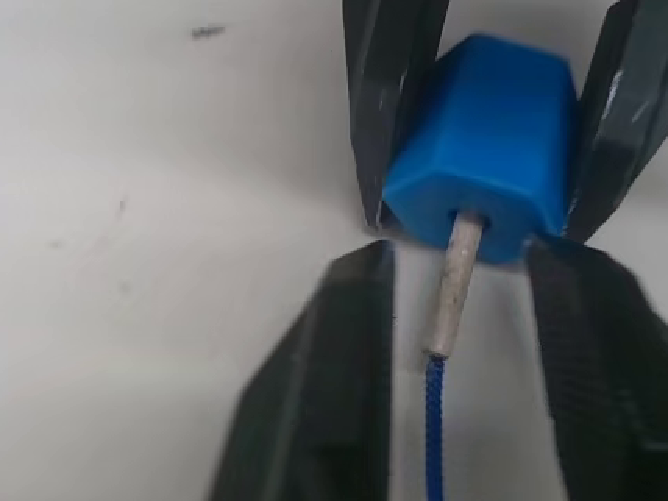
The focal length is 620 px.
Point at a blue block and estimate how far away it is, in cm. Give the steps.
Position in the image: (489, 142)
Opposite edges: (414, 127), (567, 171)
Size in pixels = √((567 - 414)² + (171 - 127)²) = 159 px
Physical size ≈ 2.6 cm
Distance = focal length · physical size / size in pixels = 620 · 2.6 / 159 = 10.1 cm
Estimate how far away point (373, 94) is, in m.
0.100
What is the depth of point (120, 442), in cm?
9.7
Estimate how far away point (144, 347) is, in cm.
10.4
